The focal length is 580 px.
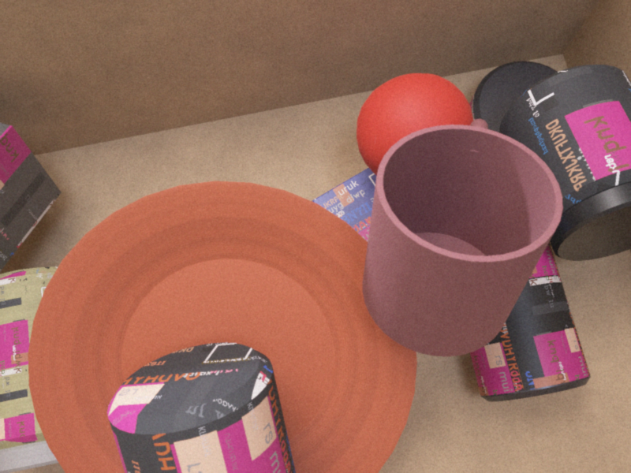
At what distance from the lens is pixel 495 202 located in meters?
0.321

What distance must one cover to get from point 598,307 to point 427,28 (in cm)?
25.1

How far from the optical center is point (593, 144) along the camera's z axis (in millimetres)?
346

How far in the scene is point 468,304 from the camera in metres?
0.272

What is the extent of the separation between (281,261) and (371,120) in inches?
4.15

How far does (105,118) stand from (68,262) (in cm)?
16.0

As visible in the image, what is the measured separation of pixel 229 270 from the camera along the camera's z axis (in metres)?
0.376

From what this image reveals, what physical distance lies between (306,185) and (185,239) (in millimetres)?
148

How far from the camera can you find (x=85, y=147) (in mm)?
500

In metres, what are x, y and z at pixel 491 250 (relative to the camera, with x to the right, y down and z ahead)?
(0.105, 0.008, 0.344)

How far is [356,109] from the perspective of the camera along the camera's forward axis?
50.1 cm

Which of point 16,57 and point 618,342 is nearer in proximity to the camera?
point 16,57

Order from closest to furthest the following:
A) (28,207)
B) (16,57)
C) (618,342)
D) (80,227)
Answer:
1. (16,57)
2. (28,207)
3. (618,342)
4. (80,227)

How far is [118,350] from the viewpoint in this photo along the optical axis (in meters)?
0.379

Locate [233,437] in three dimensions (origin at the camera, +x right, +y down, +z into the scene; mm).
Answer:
(-40, 98, 283)

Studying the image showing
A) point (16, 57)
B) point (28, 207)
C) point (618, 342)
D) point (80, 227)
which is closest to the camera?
point (16, 57)

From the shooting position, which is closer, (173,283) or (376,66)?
(173,283)

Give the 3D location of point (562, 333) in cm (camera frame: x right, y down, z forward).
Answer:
(16.2, 6.3, 38.0)

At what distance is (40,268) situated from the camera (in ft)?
1.315

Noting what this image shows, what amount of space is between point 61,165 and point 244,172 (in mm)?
158

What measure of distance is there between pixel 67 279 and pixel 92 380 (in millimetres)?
71

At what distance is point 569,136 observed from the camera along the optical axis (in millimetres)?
355
